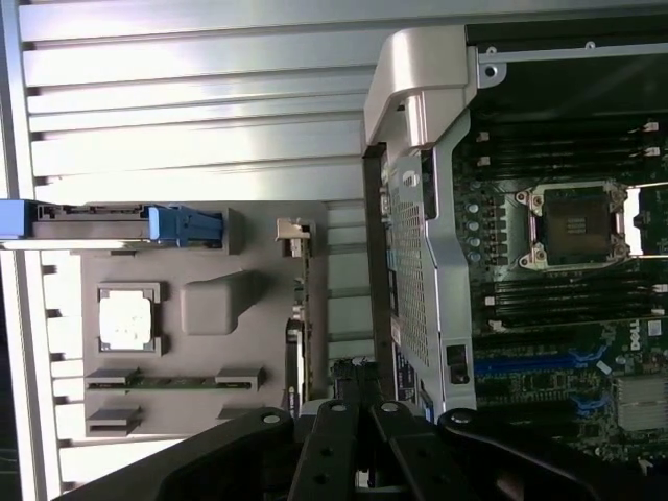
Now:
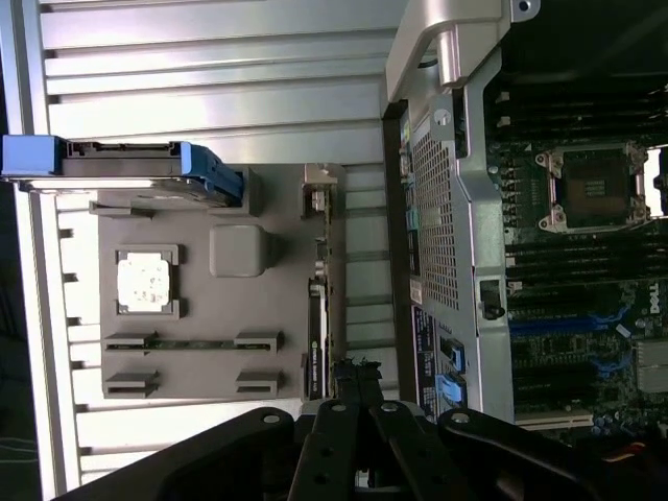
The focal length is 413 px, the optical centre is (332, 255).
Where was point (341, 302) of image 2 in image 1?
[323, 338]
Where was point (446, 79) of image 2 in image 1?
[414, 143]
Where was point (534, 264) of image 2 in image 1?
[514, 302]
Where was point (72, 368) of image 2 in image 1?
[55, 404]
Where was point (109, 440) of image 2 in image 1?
[91, 474]
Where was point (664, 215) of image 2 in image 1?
[643, 254]
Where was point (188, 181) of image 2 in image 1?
[159, 241]
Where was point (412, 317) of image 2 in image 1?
[393, 354]
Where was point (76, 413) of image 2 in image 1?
[59, 448]
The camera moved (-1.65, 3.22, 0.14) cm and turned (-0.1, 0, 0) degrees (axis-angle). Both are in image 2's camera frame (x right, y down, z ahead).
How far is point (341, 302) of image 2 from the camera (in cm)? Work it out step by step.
In image 1: (323, 338)
Lens distortion: small
Without the rotation = (323, 338) rotated by (0.1, 0, 0) degrees = (323, 337)
Parallax in y = 337 − 302 = 35 px
Pixels from centre = 337 − 255 = 82 px
Depth = (focal length × move down − pixels from centre × move ahead) / parallax = (413 × 3.22 − 82 × 0.14) / 35 = (1329.86 − 11.48) / 35 = 1318.38 / 35 = 37.7 cm
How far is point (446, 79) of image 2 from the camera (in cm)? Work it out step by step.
In image 1: (414, 143)
Lens distortion: small
Without the rotation = (414, 143) rotated by (0.1, 0, 0) degrees = (414, 142)
Parallax in y = 142 − 79 = 63 px
Pixels from centre = 142 − 255 = -113 px
Depth = (focal length × move down − pixels from centre × move ahead) / parallax = (413 × 3.22 − (-113) × 0.14) / 63 = (1329.86 − (-15.82)) / 63 = 1345.68 / 63 = 21.4 cm
